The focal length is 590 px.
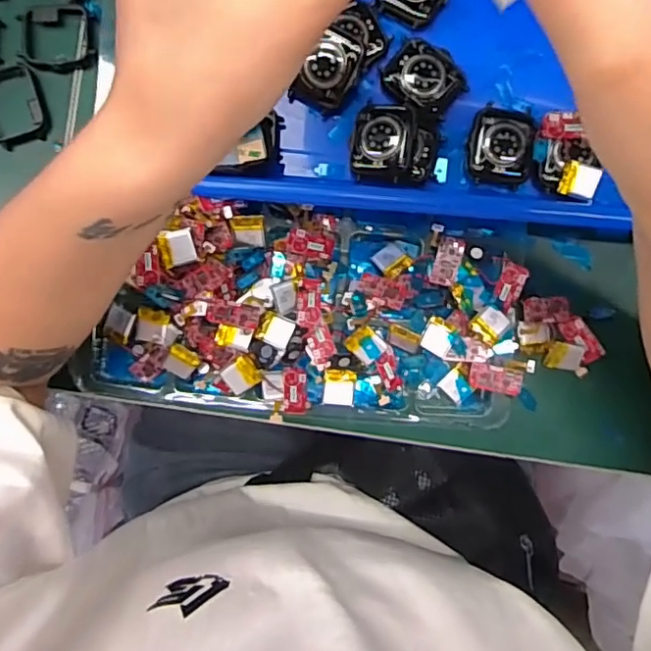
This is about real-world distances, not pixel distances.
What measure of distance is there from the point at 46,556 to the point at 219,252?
0.176 meters

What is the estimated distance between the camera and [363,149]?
13.01 inches

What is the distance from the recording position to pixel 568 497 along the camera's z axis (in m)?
0.717

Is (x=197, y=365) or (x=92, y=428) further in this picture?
(x=92, y=428)

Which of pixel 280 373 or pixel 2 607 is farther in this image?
pixel 280 373

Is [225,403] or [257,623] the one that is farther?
[225,403]

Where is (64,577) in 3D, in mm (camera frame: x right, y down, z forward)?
(-114, 110, 256)

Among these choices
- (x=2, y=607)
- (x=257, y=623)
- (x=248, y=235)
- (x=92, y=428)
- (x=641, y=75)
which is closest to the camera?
(x=641, y=75)

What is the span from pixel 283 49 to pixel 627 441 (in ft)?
0.993

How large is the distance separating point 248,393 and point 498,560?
25.0cm

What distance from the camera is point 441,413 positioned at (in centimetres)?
35.7

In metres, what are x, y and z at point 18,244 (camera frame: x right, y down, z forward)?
(-0.116, -0.031, 0.222)

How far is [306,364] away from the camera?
1.181ft

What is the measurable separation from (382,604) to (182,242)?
218 mm

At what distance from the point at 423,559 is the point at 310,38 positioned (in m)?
0.303

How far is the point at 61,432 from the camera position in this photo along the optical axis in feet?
0.994

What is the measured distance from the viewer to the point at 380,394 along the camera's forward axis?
13.95 inches

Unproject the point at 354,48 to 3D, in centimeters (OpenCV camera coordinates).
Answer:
(1.6, -15.3, 32.6)

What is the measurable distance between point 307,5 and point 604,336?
0.919 feet

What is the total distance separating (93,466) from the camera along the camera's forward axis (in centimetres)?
88.6

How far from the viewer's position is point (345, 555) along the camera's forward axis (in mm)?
341

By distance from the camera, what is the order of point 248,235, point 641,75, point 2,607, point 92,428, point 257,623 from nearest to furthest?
1. point 641,75
2. point 2,607
3. point 257,623
4. point 248,235
5. point 92,428

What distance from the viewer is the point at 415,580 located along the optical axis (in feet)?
1.048
